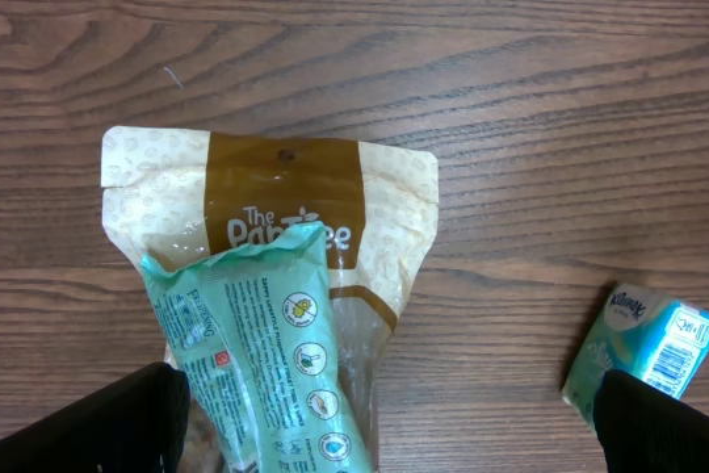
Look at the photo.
Operator: A gripper sweeps horizontally across the image from the left edge to the right edge. Which does it pass first, the green packet at pixel (242, 304) or the barcode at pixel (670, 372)?
a: the green packet
b: the barcode
Robot: a
Operator: If a robot mixed up left and right and fetched what it thought was the left one of the teal pack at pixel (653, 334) and the green packet at pixel (242, 304) in this image, which would it bring, the green packet at pixel (242, 304) or the teal pack?
a: the green packet
b: the teal pack
Robot: b
Operator: Compared with panning left, does panning the camera right carry less or more chance of the barcode blocking the middle of the view?
a: less
b: more
Robot: b
Operator: If the wrist camera were remounted upside down, on which side of the gripper would the teal pack show up in its photos, left or right?
a: left
b: right
Robot: a
